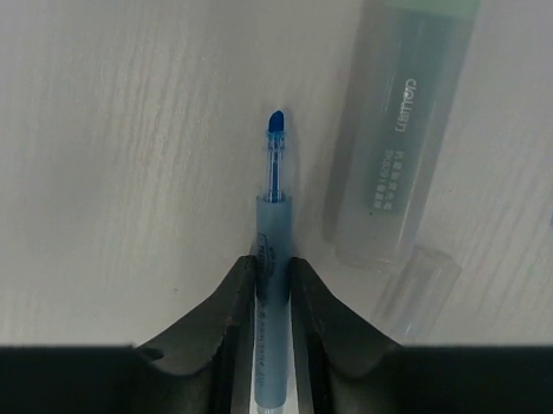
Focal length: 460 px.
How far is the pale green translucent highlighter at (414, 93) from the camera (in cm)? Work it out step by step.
Physical size ≈ 2.2 cm
Edges: (371, 82), (451, 103)
Size in pixels = sqrt((451 - 371)^2 + (103 - 82)^2) = 83 px
Distance from the camera = focal length * physical size / size in pixels = 460 * 2.2 / 83 = 12.2 cm
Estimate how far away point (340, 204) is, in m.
0.142
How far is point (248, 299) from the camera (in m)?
0.117
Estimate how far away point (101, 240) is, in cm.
15.3
